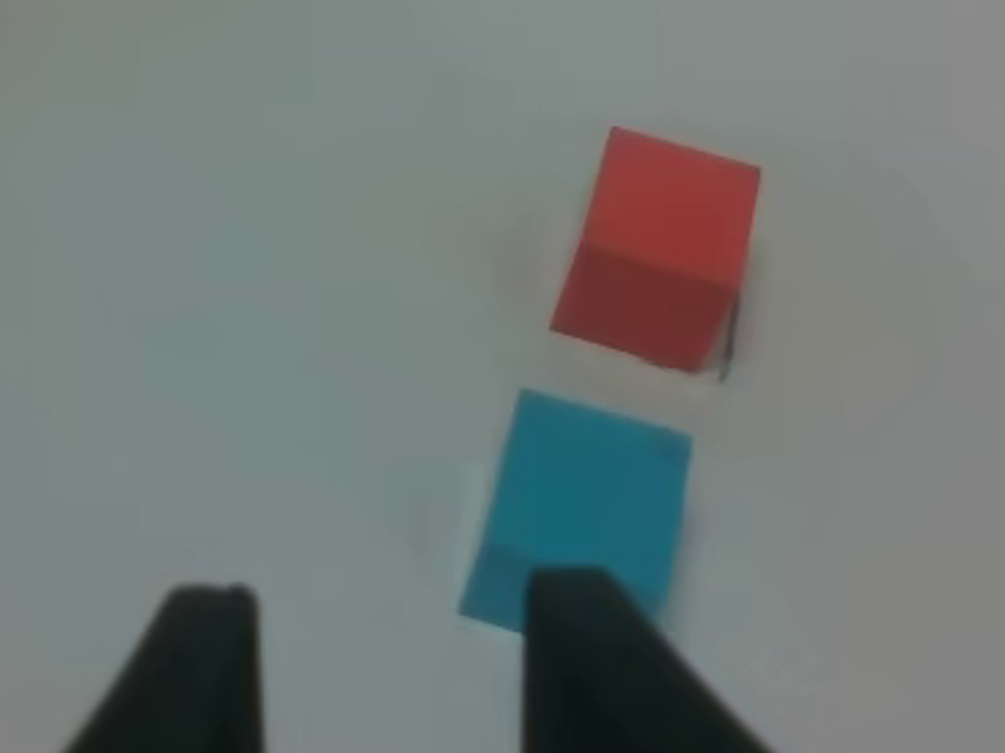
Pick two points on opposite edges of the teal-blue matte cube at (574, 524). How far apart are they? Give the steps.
Actual size ≈ 4.1 cm
Endpoints: (490, 501), (675, 552)
Size in pixels = √((675 − 490)² + (552 − 501)²) = 192 px
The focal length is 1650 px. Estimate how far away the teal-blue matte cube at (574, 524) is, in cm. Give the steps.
Depth = focal length × actual size / size in pixels = 1650 × 4.1 / 192 = 35.2 cm
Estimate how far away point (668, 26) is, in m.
0.509
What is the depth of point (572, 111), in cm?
48.3
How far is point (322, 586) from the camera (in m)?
0.381
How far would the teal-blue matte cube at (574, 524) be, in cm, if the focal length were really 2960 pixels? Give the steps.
Depth = focal length × actual size / size in pixels = 2960 × 4.1 / 192 = 63.2 cm
